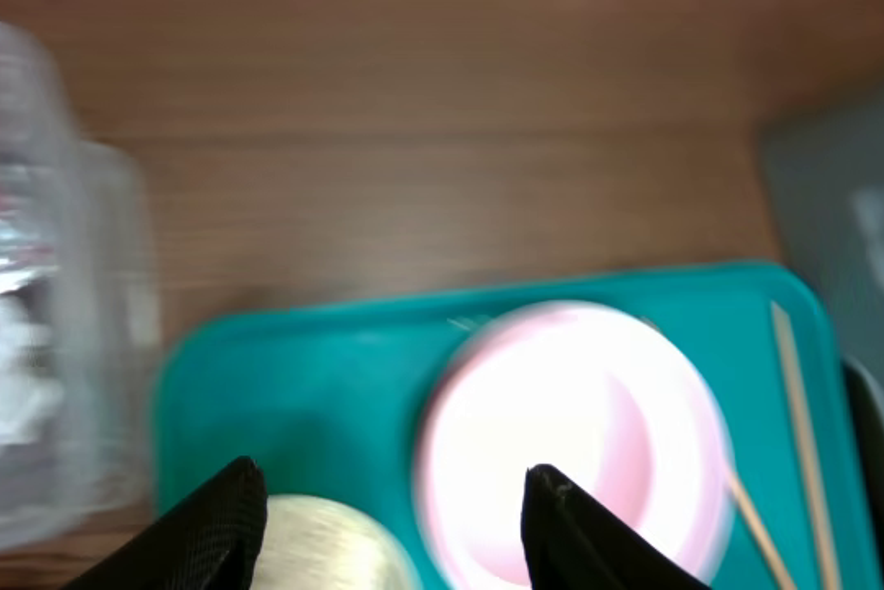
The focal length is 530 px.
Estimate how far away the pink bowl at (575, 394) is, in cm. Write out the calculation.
Physical size ≈ 18.2 cm
Opposite edges: (419, 450), (727, 437)
Apparent size = sqrt((727 - 419)^2 + (450 - 437)^2) = 308 px
Depth = focal length * physical size / apparent size = 530 * 18.2 / 308 = 31.3 cm
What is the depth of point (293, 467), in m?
0.289
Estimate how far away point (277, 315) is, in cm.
28.5
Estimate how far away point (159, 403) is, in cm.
27.2
